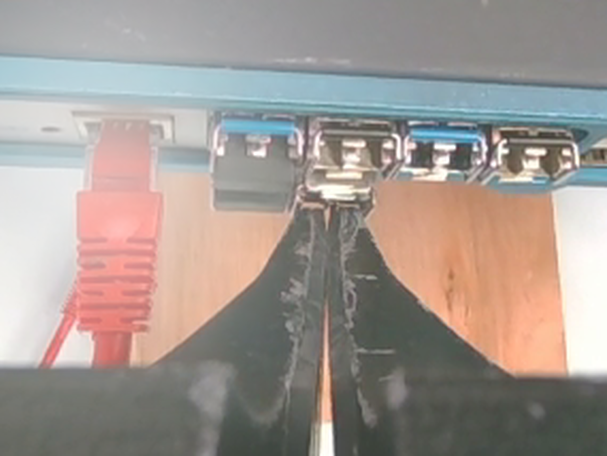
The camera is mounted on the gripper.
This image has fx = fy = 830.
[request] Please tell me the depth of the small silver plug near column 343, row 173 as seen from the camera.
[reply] Approximately 0.134 metres
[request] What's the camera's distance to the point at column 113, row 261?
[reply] Approximately 0.132 metres
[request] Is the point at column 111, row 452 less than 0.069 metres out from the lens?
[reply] Yes
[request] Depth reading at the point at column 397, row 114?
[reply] Approximately 0.123 metres
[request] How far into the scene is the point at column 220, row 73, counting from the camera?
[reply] Approximately 0.118 metres
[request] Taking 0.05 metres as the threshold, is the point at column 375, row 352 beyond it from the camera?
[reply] Yes
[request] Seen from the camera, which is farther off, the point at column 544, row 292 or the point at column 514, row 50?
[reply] The point at column 544, row 292
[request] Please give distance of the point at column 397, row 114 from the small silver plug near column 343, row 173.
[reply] Approximately 0.015 metres
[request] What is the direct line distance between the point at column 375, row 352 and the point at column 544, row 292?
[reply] Approximately 0.358 metres
